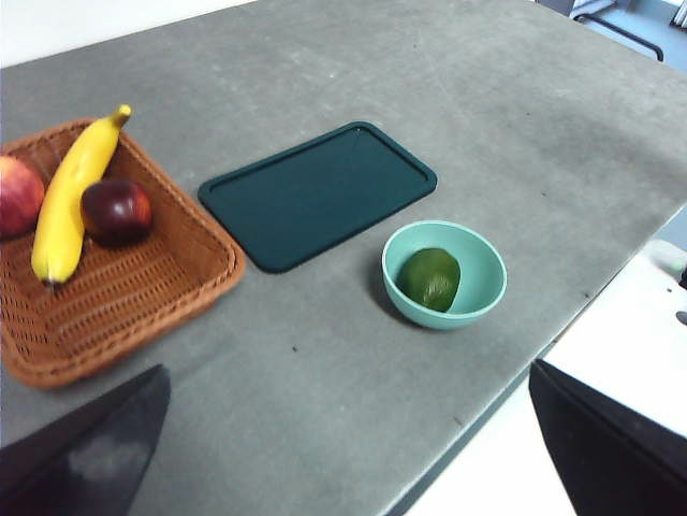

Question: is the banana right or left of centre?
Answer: left

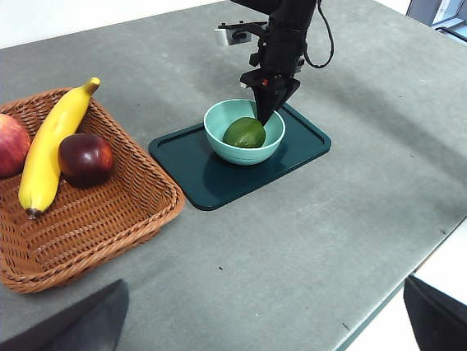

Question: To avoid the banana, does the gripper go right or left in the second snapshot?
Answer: right

